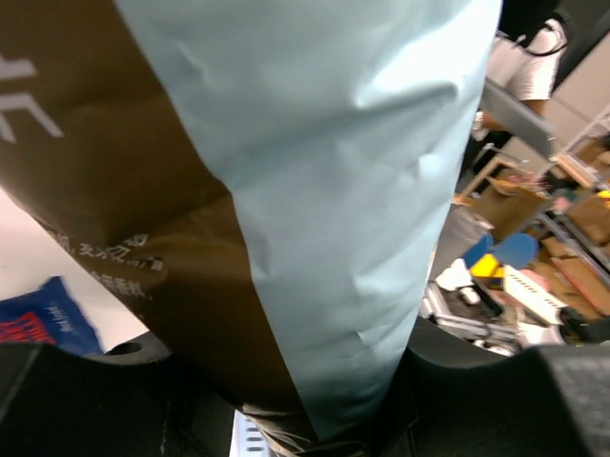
how much further is the spot at x=513, y=177 than the spot at x=351, y=313 from the cam
Give it in inches.

Approx. 141.0 inches

I want to know how far the spot at x=453, y=352 is from the camera. Give it in inches.

Approx. 2.7 inches

Tell me: the spot at x=523, y=180 or the spot at x=305, y=365, which is nearer the camera?

The spot at x=305, y=365

Please give distance of the spot at x=579, y=117 from the spot at x=388, y=331. Give it in inches.

Approx. 169.4 inches

Say the depth of the spot at x=579, y=117. Give it in inches.

Approx. 133.8 inches

